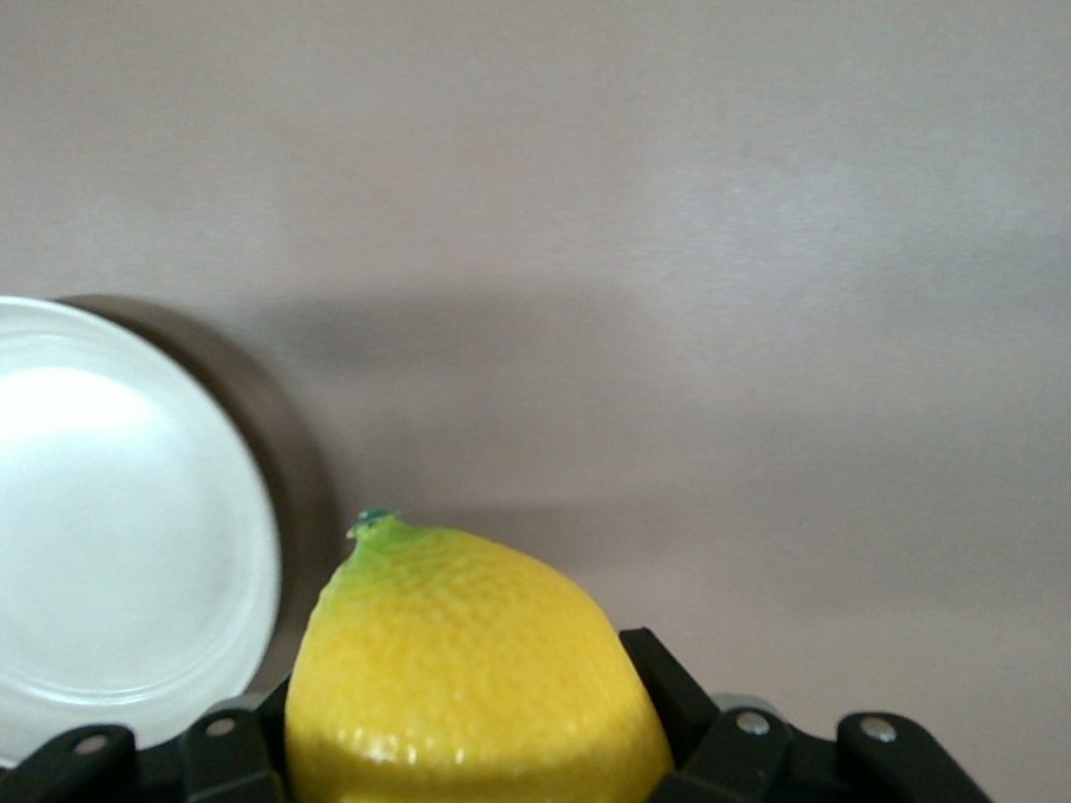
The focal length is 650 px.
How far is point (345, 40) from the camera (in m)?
0.231
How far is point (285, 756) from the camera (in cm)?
9.4
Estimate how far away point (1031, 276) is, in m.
0.232
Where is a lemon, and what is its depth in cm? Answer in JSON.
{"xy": [459, 676], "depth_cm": 10.6}
